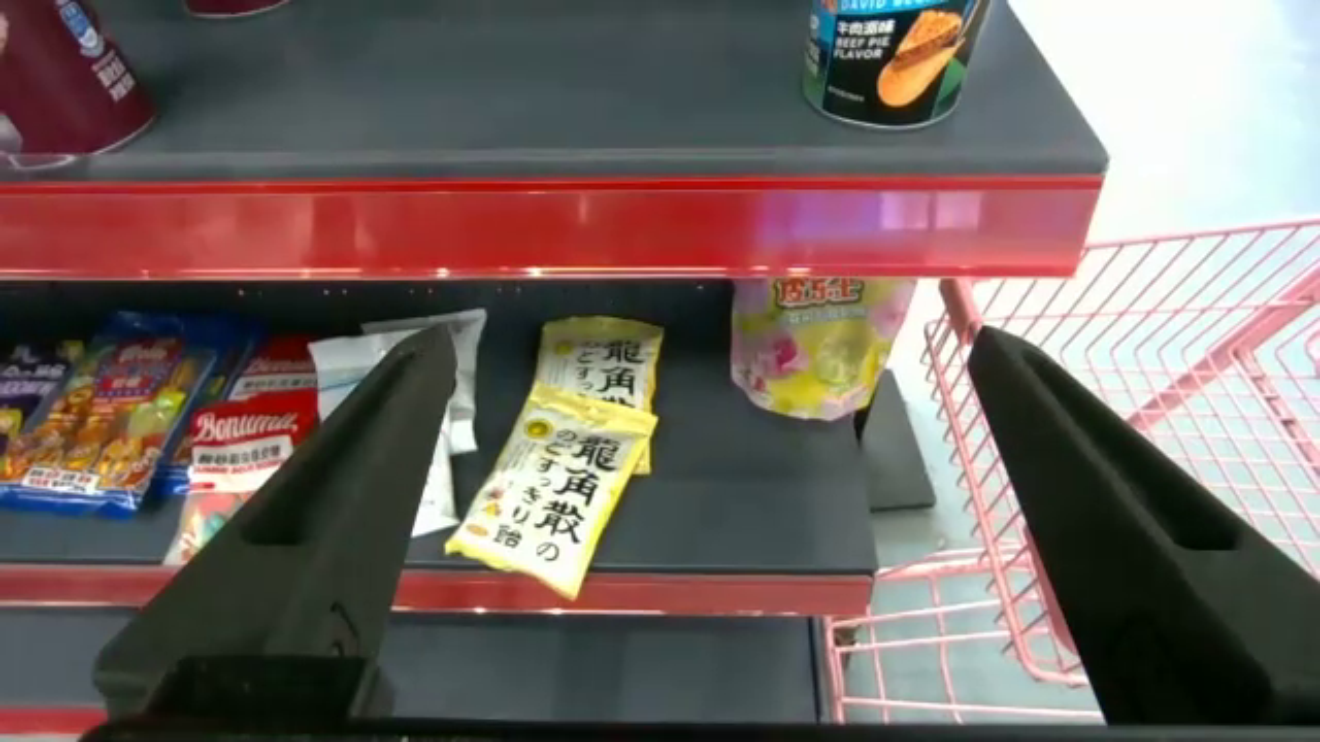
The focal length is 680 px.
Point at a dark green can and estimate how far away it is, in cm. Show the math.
Position in the image: (887, 50)
Edges: (805, 64), (968, 64)
Span in the image = 968 - 805 = 163 px
True span: about 6.0 cm
Distance from the camera = focal length * true span / span in the image = 680 * 6.0 / 163 = 25.0 cm
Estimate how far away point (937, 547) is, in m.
1.121
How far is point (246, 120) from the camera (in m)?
0.288
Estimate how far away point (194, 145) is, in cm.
27.6
